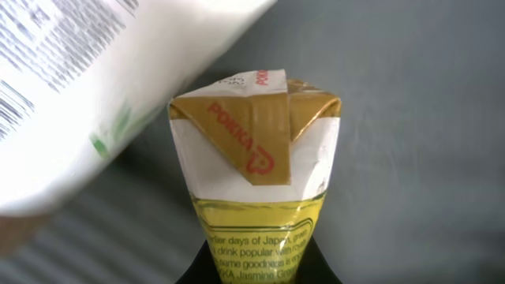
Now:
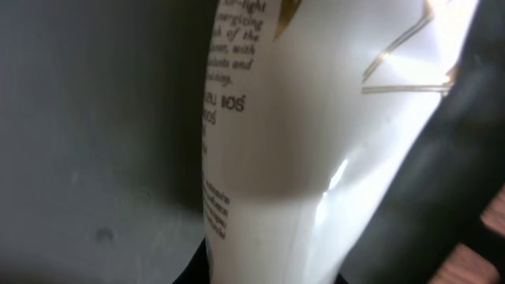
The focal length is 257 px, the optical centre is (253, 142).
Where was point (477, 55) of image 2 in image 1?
out of view
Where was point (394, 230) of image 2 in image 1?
out of view
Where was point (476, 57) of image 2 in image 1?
out of view
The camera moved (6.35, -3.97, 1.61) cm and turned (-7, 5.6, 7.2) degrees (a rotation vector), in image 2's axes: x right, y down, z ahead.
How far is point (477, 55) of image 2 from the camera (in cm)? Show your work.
In image 1: out of view, so can't triangulate
Estimated depth ~ 10.4 cm
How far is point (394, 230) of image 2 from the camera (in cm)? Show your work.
In image 1: out of view, so can't triangulate
Estimated depth ~ 14.2 cm
